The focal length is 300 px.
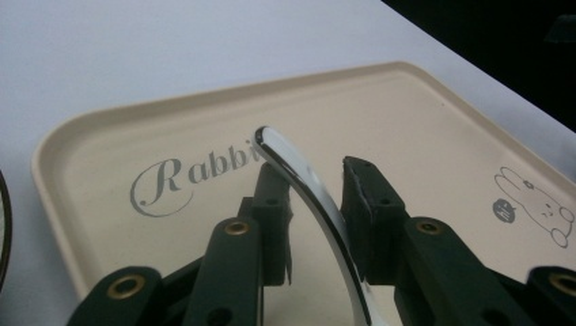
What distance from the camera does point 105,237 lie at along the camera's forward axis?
124 millimetres

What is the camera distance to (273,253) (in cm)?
7.5

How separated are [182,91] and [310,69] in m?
0.13

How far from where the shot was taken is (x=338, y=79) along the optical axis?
28.0cm

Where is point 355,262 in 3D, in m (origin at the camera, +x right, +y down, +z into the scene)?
(0.019, 0.028, 0.083)

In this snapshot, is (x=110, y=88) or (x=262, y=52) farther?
(x=262, y=52)

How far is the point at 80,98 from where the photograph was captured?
0.17m

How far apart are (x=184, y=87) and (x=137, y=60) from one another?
4.0cm

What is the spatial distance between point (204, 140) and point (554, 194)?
0.33 m

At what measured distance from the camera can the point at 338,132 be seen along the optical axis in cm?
23.0

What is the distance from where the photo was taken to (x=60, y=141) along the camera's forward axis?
13.9 centimetres

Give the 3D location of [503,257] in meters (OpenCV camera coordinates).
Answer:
(0.149, 0.065, 0.203)

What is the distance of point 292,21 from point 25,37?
0.830 feet

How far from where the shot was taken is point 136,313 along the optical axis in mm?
50

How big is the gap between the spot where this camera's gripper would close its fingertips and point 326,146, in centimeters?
10.4

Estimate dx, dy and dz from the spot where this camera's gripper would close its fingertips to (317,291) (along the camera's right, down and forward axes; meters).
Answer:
(0.004, 0.054, 0.027)

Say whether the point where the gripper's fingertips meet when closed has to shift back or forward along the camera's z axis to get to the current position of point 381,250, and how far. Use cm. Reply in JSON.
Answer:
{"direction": "back", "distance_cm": 3.9}

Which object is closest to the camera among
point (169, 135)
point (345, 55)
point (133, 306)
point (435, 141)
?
point (133, 306)

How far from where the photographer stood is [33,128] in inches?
5.82

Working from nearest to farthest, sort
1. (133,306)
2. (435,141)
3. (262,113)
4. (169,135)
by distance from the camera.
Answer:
(133,306)
(169,135)
(262,113)
(435,141)

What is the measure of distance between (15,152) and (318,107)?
190 millimetres

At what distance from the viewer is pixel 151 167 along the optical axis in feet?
0.50

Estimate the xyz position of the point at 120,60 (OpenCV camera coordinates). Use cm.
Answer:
(-11.6, -7.1, 20.3)

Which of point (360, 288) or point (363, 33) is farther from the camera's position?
point (363, 33)

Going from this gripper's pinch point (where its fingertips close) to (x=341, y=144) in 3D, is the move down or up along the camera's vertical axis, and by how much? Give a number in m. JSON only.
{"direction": "up", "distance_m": 0.021}

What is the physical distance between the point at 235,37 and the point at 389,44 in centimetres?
23.7

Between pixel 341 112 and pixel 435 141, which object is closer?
pixel 341 112
